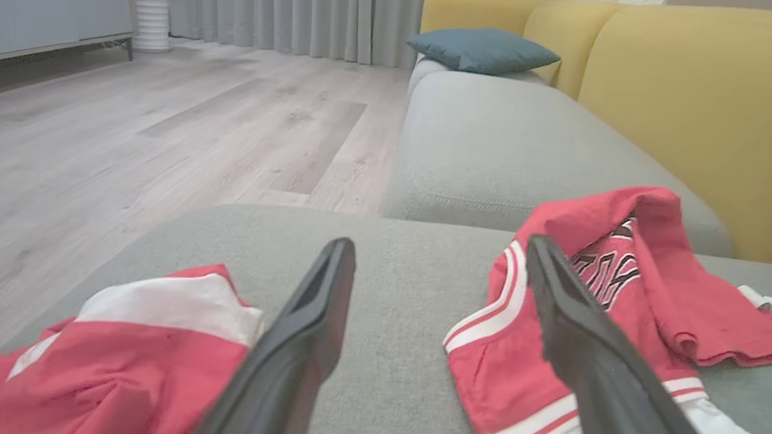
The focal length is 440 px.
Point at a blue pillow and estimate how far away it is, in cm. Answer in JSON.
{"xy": [482, 49], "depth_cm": 167.3}
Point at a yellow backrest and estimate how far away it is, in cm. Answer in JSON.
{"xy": [759, 95], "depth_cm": 73.3}
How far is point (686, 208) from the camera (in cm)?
71.7
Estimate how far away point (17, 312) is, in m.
0.758
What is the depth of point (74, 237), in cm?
97.9
